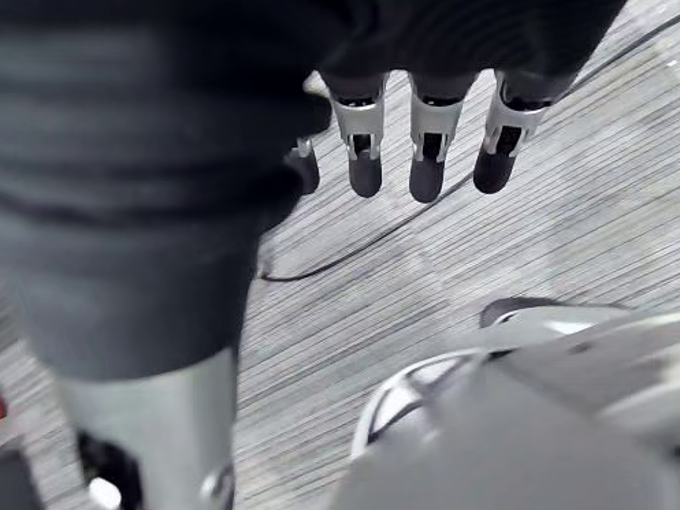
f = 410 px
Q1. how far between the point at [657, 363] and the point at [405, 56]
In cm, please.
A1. approx. 12.1cm

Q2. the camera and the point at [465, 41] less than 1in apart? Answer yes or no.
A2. no

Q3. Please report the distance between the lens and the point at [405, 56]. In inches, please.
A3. approx. 3.6in

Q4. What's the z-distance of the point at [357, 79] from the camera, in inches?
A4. approx. 4.2in

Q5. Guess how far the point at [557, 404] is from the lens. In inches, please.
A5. approx. 5.0in

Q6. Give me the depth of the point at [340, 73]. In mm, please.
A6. approx. 101mm

